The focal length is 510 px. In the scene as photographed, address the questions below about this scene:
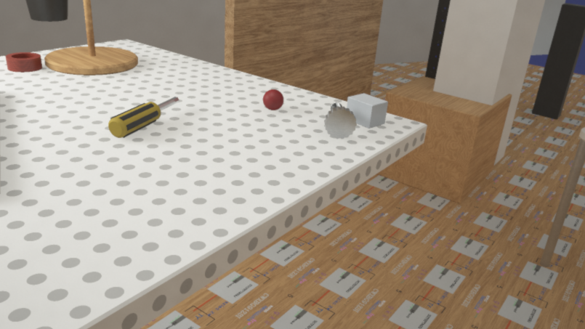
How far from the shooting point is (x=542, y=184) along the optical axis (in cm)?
217.0

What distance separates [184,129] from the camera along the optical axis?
24.26 inches

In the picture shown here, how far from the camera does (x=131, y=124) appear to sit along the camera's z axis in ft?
1.889

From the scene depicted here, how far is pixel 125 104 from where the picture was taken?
683 millimetres

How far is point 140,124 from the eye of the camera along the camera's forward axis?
59.4cm

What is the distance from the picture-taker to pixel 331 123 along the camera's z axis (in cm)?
61.4

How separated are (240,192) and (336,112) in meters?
0.182

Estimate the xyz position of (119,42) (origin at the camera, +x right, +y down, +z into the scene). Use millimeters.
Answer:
(-333, -235, 1000)

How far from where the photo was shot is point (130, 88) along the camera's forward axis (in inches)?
29.38

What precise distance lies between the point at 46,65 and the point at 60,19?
0.600ft

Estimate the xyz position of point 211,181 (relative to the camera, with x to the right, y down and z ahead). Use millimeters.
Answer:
(-78, 17, 499)

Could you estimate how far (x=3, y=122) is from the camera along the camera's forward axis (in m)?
0.598

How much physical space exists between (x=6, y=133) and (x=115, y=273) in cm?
30.1

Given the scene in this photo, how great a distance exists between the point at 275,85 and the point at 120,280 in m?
0.508

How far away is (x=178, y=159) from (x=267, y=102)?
0.187m

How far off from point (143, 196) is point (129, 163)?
0.074m

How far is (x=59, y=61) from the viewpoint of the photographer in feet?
2.615

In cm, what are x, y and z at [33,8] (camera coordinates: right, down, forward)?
(-45.8, -27.6, 92.1)
